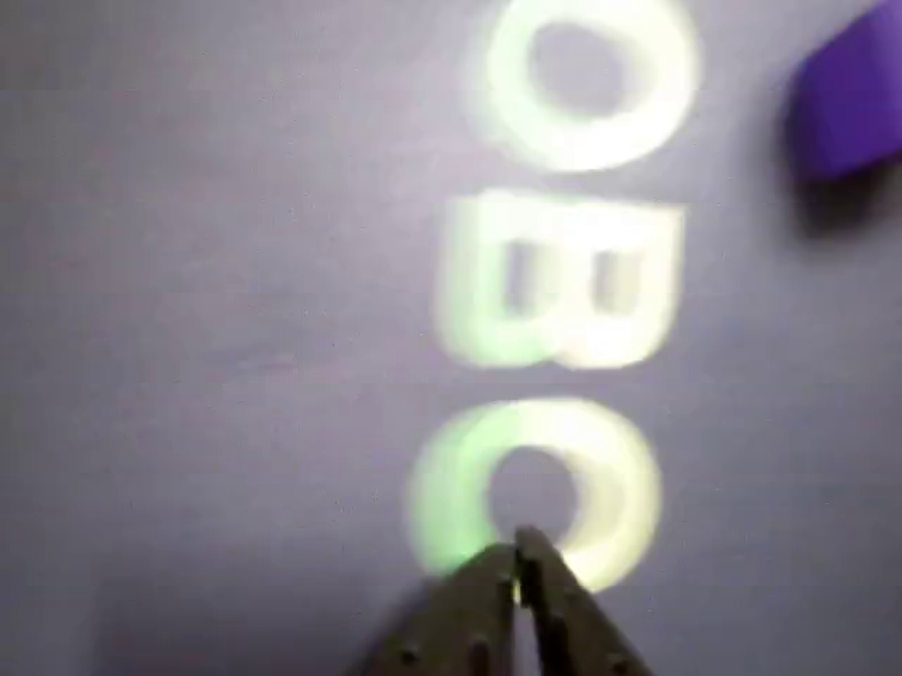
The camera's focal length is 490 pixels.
The estimated depth of the green lettering from the camera is 12 cm.
The overall length of the green lettering works out to 6 cm.
The estimated width of the green lettering is 4 cm.
